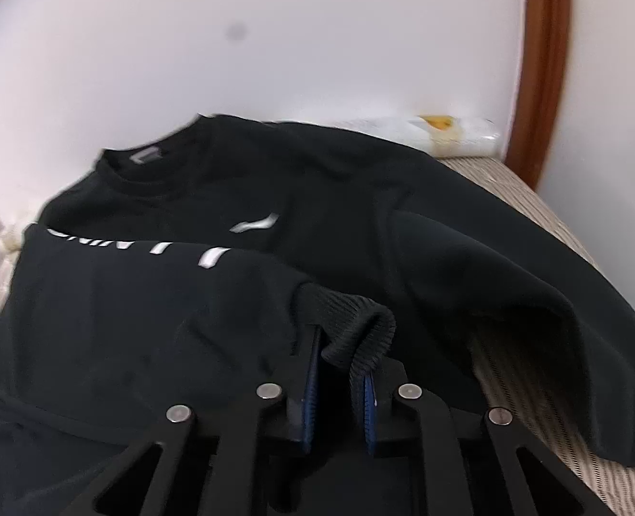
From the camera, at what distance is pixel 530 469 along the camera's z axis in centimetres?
4.3

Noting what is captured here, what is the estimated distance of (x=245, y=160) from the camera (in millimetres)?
319

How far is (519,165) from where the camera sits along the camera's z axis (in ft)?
1.31

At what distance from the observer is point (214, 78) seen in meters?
0.30

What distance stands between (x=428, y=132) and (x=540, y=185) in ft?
0.81

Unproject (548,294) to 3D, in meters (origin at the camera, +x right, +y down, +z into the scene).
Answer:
(0.098, 0.016, 0.097)

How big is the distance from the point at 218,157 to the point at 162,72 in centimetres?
14.6

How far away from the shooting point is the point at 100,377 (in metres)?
0.15

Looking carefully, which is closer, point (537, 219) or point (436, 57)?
point (537, 219)

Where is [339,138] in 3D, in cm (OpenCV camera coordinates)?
(2.3, -13.4, 31.2)

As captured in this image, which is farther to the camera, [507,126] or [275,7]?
[507,126]

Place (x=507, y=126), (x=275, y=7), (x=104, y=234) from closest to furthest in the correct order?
(x=275, y=7)
(x=104, y=234)
(x=507, y=126)

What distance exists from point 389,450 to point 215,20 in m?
0.40

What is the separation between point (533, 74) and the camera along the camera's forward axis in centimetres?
28.8

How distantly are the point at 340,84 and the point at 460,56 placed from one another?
0.18 meters

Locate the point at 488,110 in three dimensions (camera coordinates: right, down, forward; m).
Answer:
(0.264, -0.234, 0.363)

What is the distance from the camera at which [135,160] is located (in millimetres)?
322

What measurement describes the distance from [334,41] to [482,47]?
21.8cm

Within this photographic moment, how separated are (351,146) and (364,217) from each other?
3.95 inches

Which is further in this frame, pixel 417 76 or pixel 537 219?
pixel 417 76

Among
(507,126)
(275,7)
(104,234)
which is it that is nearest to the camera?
(275,7)

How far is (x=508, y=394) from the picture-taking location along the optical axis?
0.482 feet

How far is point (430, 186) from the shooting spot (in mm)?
272
